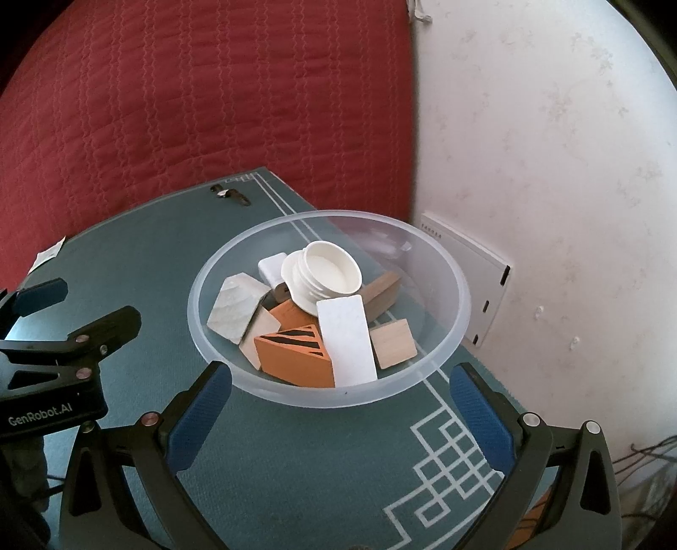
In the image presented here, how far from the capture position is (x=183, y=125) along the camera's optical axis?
1.531 ft

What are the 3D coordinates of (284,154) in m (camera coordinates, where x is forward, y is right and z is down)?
(0.630, -0.146, -0.358)

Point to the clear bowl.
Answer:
[458, 308]

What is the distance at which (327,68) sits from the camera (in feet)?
1.73

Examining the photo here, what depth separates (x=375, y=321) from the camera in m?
0.21

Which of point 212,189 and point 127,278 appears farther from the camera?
point 212,189

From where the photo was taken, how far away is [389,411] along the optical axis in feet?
0.49

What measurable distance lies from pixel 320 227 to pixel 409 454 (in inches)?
9.56

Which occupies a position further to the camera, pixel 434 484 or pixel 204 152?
pixel 204 152

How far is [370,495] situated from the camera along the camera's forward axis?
0.356 feet

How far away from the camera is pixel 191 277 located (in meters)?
0.26

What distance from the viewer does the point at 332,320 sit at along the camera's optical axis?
162 millimetres

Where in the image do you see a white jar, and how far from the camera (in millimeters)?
(323,274), 186 millimeters

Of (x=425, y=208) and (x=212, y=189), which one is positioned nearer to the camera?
(x=212, y=189)

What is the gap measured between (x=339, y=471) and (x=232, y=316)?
0.413 feet

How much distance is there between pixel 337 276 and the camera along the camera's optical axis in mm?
195

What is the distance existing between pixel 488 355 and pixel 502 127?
70.8 cm

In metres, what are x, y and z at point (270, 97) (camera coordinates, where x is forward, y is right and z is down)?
(0.522, -0.175, -0.487)

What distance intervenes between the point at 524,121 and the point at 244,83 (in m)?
0.69
